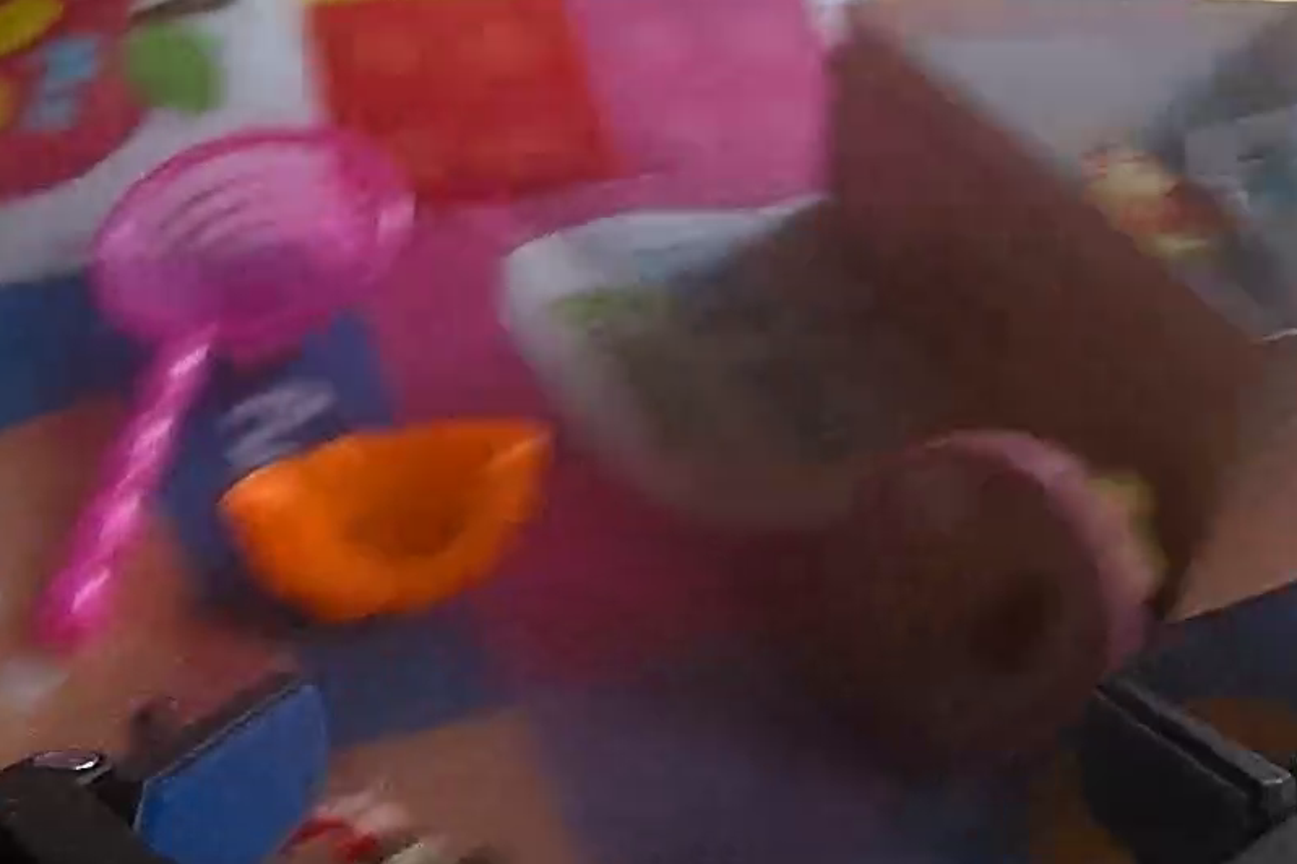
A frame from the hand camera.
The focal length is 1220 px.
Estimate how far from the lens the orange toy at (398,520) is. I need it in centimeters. About 22.9 cm
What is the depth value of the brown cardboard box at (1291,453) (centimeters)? About 21.4 cm
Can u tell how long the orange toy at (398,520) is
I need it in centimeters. About 5.8 cm
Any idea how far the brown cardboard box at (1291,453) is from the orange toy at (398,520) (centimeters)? About 17.3 cm
